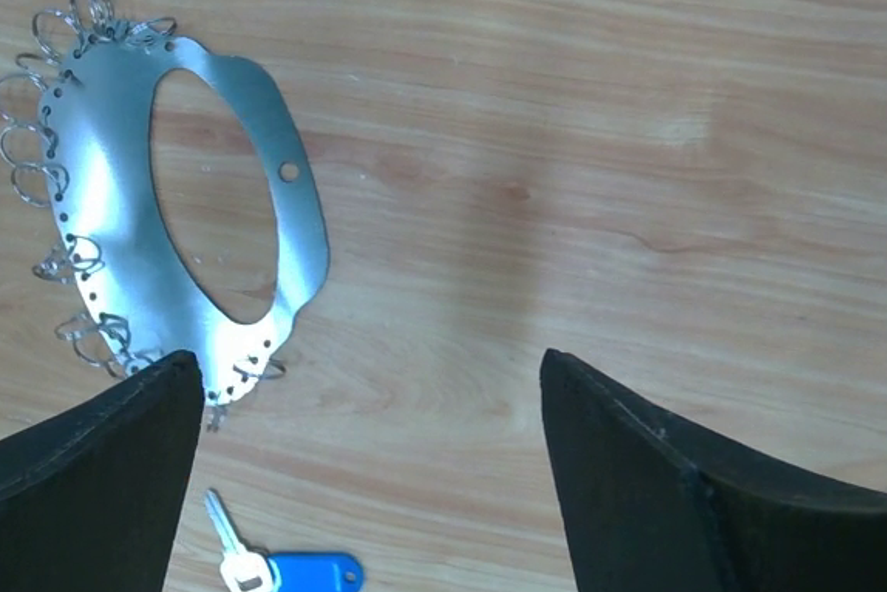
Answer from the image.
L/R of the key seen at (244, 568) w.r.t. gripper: Left
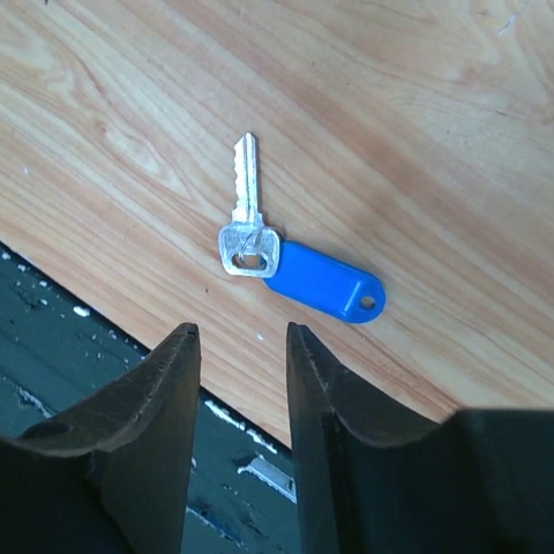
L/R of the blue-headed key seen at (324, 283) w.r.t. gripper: Right
